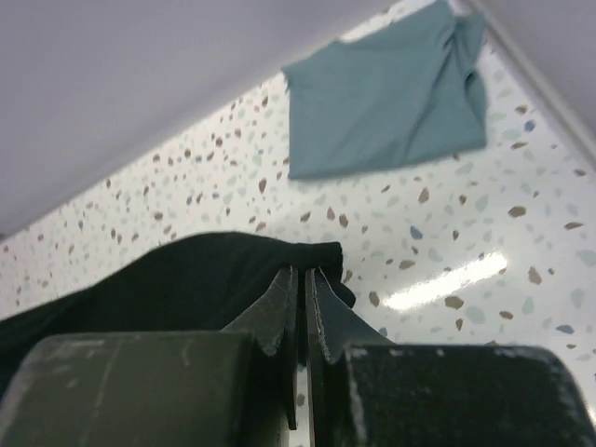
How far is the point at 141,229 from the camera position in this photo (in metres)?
0.682

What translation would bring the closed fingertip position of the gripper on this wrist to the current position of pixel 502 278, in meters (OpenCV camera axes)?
(0.236, 0.041, 0.284)

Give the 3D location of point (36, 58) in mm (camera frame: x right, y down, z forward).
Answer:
(-397, -252, 534)

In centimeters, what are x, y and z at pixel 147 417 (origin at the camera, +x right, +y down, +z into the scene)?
(-1.3, 1.5, 2.9)

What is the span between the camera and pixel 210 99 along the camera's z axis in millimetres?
695

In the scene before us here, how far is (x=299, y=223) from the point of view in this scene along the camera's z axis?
55.8 centimetres

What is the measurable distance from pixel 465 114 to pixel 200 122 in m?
0.471

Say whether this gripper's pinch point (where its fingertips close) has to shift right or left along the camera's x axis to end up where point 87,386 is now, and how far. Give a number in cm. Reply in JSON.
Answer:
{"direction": "left", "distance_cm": 1.7}

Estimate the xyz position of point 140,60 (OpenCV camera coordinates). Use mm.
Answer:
(-268, -273, 588)

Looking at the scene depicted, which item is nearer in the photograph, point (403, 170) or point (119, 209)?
point (403, 170)

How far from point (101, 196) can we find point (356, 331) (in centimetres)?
80.6

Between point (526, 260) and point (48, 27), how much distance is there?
698 mm

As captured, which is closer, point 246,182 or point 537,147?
point 537,147

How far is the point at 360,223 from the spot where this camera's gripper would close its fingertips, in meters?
0.381

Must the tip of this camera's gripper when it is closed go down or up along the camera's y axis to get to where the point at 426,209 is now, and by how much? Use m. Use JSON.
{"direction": "up", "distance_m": 0.044}

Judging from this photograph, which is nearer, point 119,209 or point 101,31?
point 101,31

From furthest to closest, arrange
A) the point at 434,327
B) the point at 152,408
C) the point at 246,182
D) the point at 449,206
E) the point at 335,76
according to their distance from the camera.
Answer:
the point at 246,182 → the point at 335,76 → the point at 449,206 → the point at 434,327 → the point at 152,408

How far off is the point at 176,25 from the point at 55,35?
167 millimetres

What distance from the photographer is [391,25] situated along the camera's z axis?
56.2 cm

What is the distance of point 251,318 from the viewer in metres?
0.089

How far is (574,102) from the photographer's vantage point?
0.468m

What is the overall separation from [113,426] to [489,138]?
1.781ft

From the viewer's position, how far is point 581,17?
403 mm

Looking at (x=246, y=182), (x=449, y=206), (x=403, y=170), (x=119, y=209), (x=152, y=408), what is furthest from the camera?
(x=119, y=209)

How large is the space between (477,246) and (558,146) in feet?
0.523

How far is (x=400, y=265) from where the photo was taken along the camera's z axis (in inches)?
19.02

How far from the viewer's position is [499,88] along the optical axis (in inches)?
19.64
